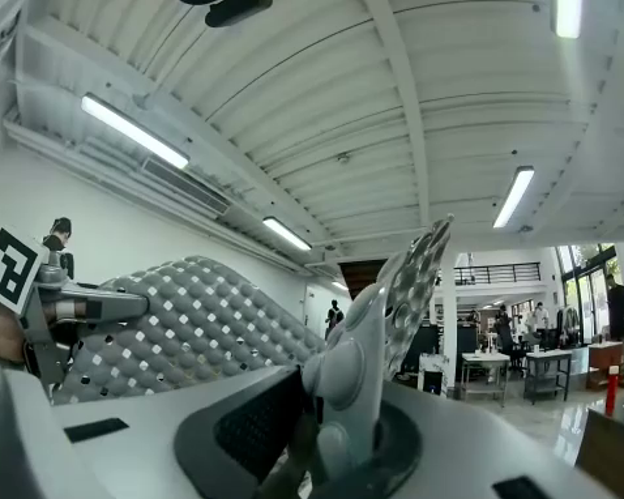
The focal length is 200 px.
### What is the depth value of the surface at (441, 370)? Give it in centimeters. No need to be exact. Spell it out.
two hundred twenty-two centimetres

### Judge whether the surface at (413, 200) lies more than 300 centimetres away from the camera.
no

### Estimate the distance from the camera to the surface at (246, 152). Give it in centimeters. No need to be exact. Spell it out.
one hundred ninety-one centimetres

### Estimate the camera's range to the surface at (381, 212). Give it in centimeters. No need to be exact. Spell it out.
two hundred eighty centimetres

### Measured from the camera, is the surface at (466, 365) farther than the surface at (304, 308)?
no

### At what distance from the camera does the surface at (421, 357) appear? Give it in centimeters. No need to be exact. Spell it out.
two hundred forty-four centimetres

